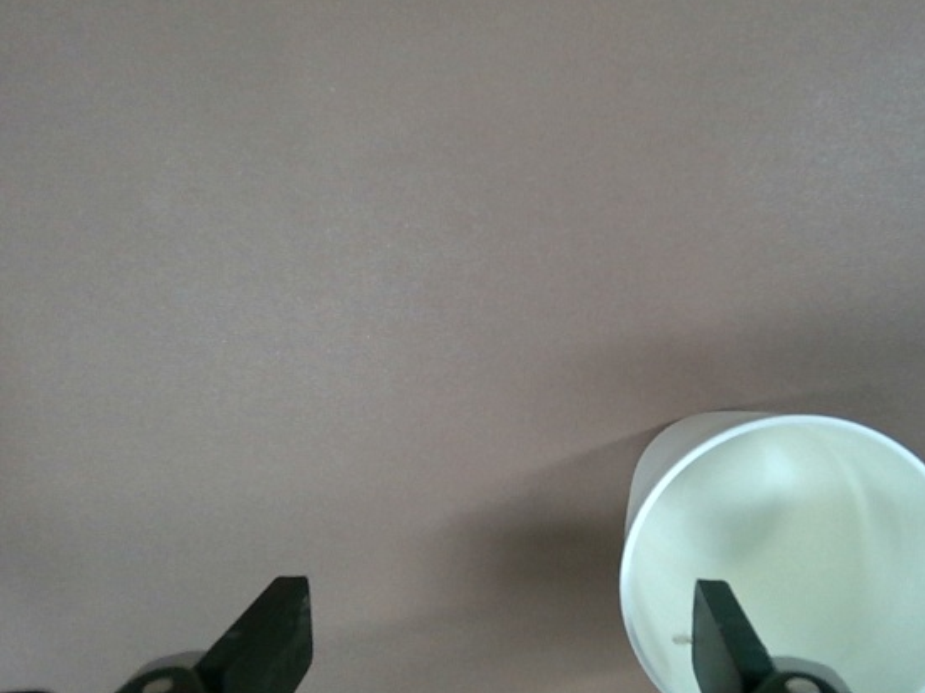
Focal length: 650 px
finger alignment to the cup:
102 millimetres right, then 6 millimetres up.
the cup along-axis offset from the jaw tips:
39 millimetres.
